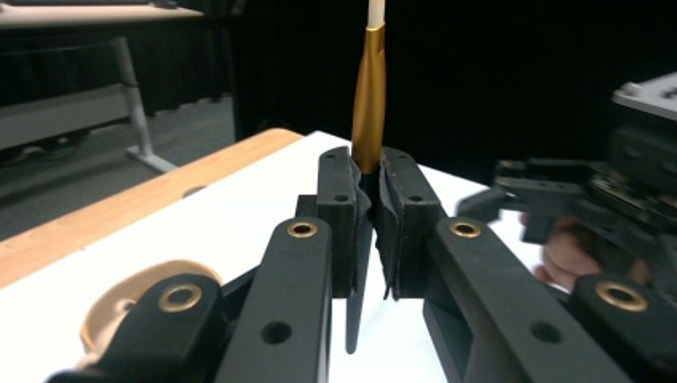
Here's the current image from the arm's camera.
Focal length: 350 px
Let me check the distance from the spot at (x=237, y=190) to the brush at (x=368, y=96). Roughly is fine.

about 376 millimeters

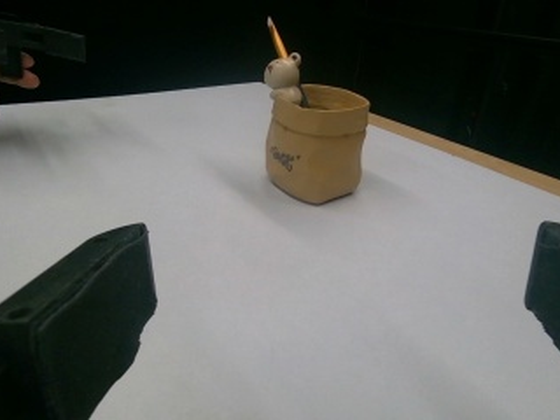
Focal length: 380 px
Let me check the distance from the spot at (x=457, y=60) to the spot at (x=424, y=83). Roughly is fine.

about 140 millimeters

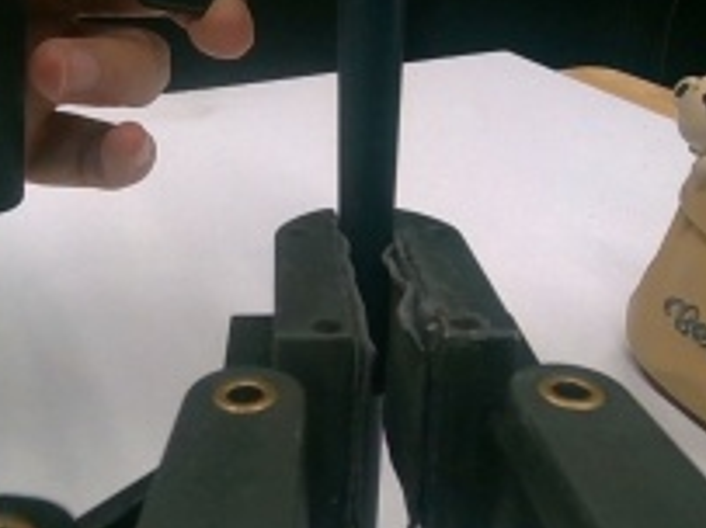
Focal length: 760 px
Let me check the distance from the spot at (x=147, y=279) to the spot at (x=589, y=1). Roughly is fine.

about 1285 millimeters

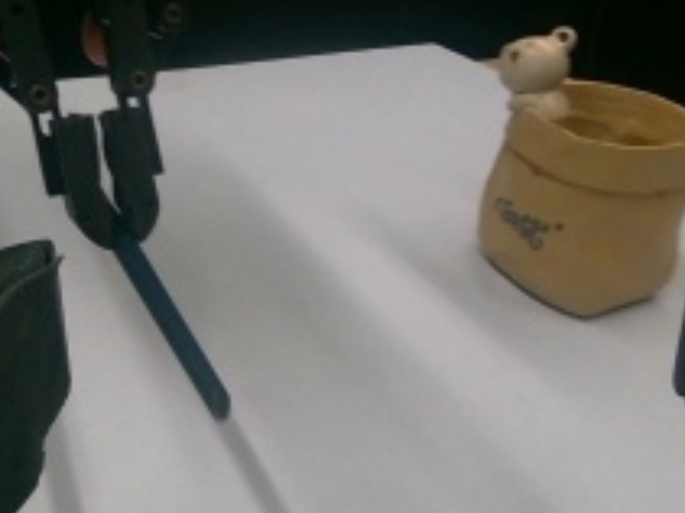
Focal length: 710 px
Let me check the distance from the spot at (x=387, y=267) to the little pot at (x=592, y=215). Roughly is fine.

about 93 millimeters

